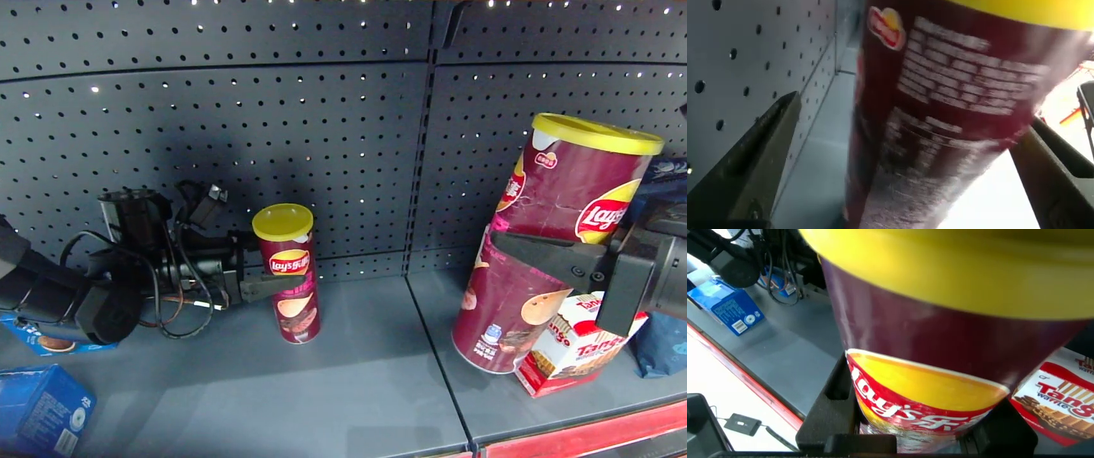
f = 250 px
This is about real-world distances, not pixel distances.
Prompt: Please estimate how far the point at 923,191 lies from the point at 867,200.
Response: Approx. 3.1 centimeters.

Prompt: Which one is closer up, the point at 909,133 or the point at 867,200?
Response: The point at 909,133.

Prompt: Is the point at 945,129 nearer the camera than the point at 906,228, or is it the reverse?
Response: The point at 945,129.

